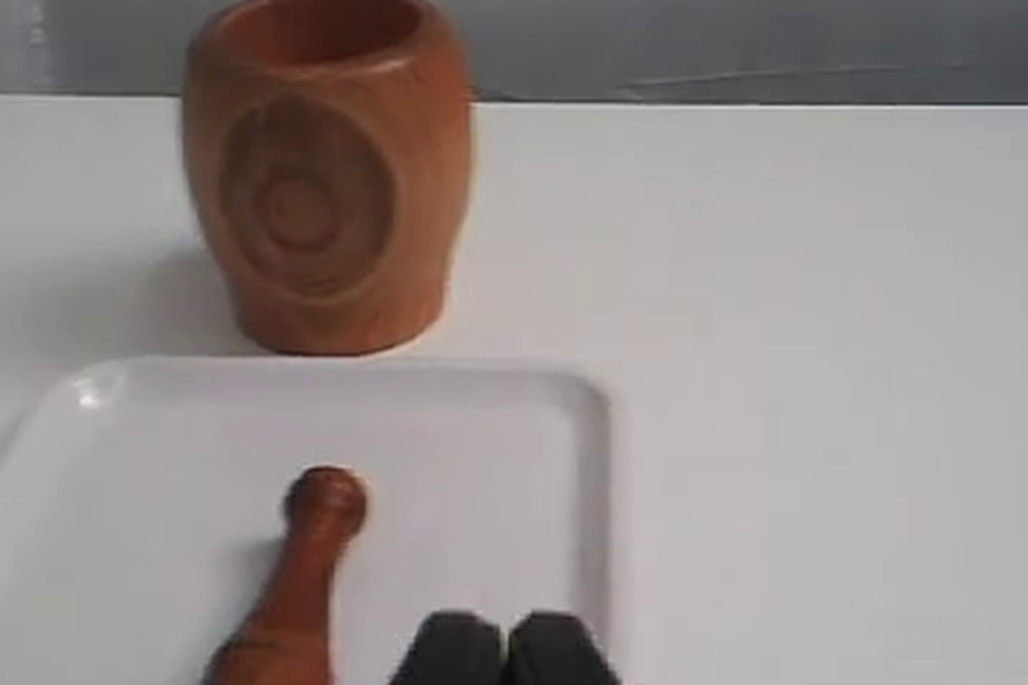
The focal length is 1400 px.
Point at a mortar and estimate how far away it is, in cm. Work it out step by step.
Pixel: (329, 164)
Endpoints: (184, 171), (472, 171)
Size in the image = 472 - 184 = 288 px
True size ≈ 10.4 cm
Distance from the camera = focal length * true size / size in the image = 1400 * 10.4 / 288 = 50.6 cm
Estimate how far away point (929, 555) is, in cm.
43.5
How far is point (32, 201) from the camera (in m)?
0.658
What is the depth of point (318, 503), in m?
0.423
